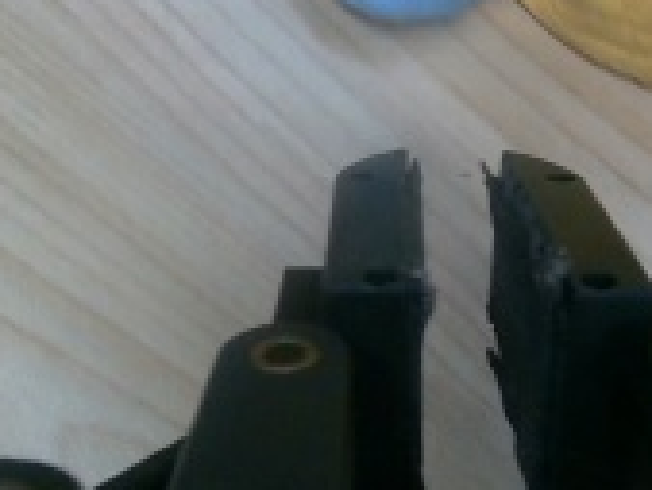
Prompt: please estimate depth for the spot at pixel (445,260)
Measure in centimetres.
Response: about 14.2 centimetres

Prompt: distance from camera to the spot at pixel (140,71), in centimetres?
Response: about 14.5 centimetres

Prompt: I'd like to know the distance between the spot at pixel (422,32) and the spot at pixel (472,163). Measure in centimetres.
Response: about 2.7 centimetres

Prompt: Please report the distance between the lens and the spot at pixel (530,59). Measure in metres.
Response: about 0.154 metres

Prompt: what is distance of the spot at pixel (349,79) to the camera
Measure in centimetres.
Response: about 14.9 centimetres

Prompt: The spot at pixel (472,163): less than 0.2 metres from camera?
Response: yep

